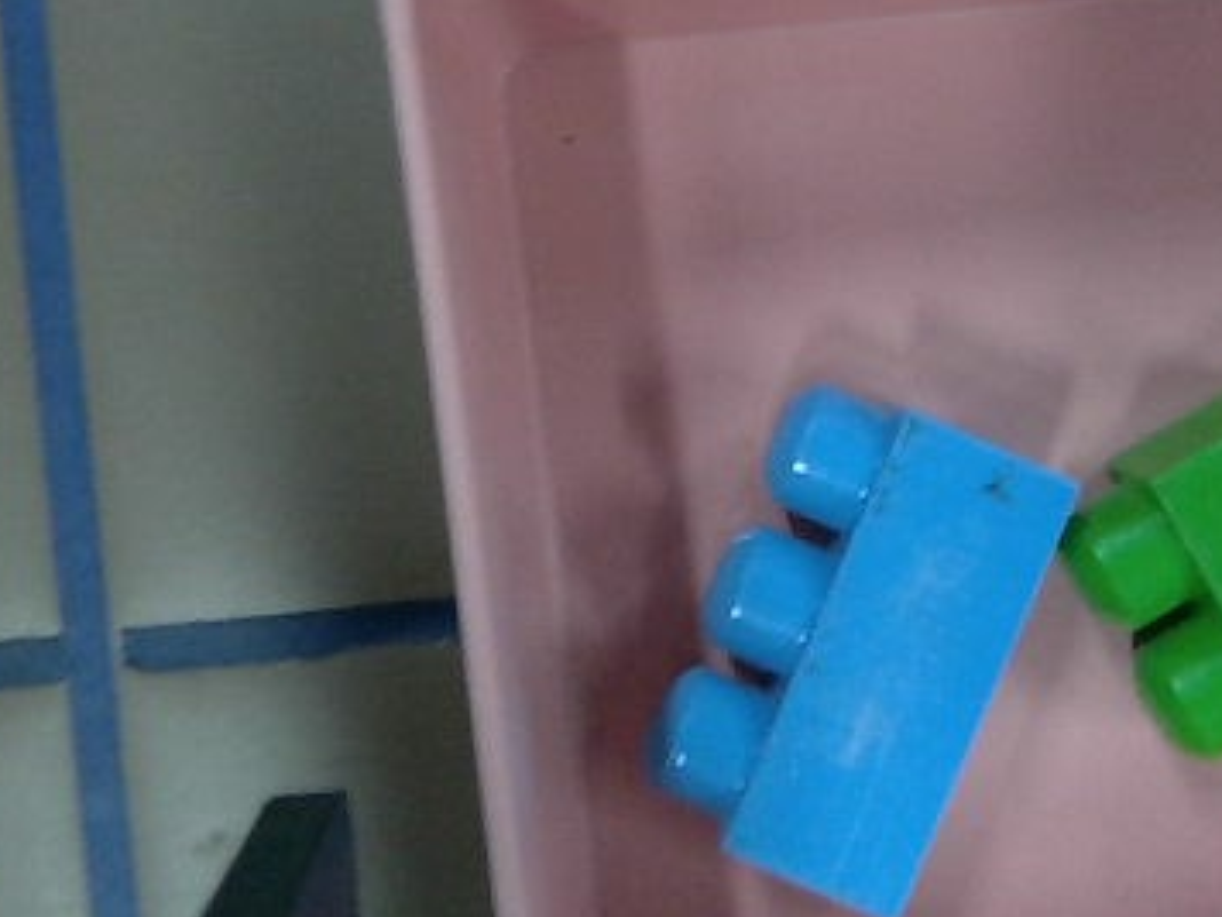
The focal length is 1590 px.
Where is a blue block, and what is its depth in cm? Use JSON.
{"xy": [880, 630], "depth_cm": 30.9}
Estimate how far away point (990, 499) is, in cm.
31.1
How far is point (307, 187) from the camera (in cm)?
34.0
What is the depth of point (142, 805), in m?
0.333
